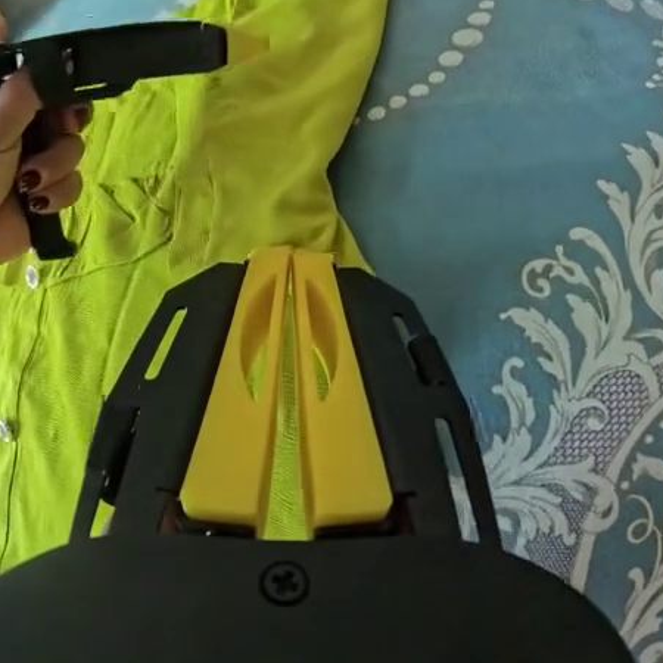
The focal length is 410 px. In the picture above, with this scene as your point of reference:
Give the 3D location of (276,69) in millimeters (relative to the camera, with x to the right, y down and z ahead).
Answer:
(-31, -156, 214)

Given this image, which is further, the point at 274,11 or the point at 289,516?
the point at 274,11

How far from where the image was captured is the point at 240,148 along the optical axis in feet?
0.71

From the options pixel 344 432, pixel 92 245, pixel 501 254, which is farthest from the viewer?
pixel 92 245

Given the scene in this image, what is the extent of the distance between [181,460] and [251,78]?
23.1 cm

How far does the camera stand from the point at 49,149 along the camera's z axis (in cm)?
15.7

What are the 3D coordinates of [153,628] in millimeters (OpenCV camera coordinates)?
(-21, 38, 43)

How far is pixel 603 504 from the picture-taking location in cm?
14.0

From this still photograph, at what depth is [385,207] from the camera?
199 mm

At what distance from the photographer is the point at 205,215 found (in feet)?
0.77

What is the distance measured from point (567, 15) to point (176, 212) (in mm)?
277

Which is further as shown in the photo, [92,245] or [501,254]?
[92,245]

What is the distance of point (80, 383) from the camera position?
0.24 m

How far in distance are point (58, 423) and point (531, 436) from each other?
27.9 centimetres

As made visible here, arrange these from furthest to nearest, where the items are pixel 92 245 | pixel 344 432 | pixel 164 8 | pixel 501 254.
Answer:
pixel 164 8 > pixel 92 245 > pixel 501 254 > pixel 344 432

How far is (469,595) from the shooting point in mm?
50

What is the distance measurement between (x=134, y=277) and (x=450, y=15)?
26.6cm

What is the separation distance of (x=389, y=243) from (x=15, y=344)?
31.2 cm

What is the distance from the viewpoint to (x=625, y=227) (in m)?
0.15

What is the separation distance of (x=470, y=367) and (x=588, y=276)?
0.06 meters

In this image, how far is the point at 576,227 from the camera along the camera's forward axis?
163mm

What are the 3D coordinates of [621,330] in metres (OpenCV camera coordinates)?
(0.120, 0.004, 0.150)

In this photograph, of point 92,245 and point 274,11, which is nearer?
point 274,11
